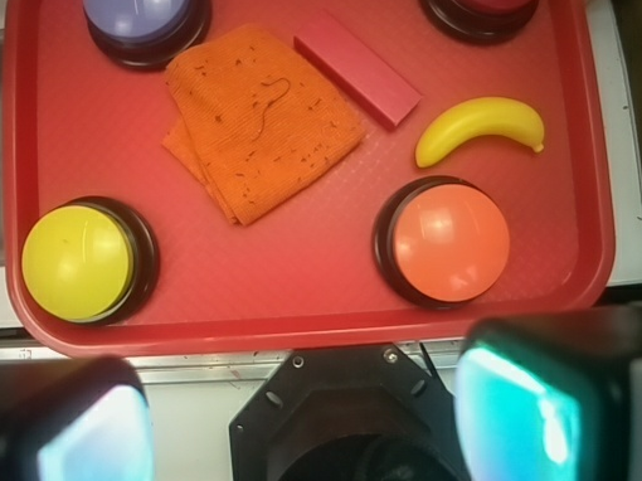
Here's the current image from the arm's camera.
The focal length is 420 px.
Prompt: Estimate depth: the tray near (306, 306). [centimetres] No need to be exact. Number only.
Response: 28

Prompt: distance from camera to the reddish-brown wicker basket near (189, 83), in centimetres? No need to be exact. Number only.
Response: Can't see any reddish-brown wicker basket.

